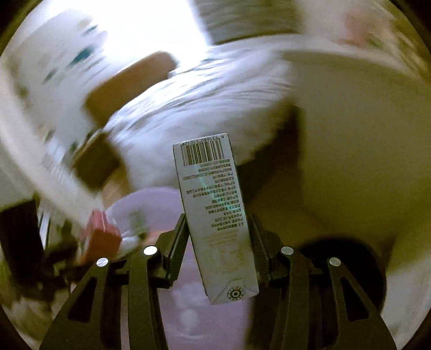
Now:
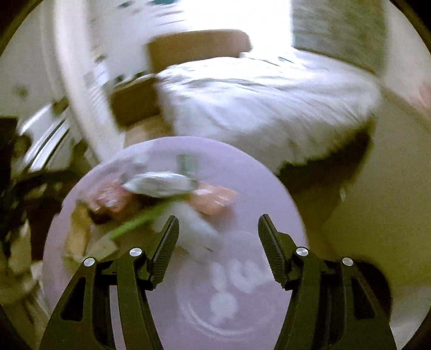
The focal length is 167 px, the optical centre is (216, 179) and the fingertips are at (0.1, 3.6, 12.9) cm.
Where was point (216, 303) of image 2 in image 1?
[183, 317]
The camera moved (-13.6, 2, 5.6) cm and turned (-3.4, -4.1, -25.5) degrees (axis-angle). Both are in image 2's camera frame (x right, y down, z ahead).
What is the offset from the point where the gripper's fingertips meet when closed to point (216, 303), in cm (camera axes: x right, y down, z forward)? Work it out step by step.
In image 1: (183, 317)
Lens distortion: too large to triangulate
Depth by eye ≈ 17.5 cm
Right of the camera ≈ 0.0 cm
Down from the camera ≈ 16.3 cm
From the fingertips = (right, down, depth) − fingertips = (0.0, 16.3, 17.5) − (0.1, 3.6, 12.9) = (-0.1, 12.7, 4.6) cm
Between the fingers? no
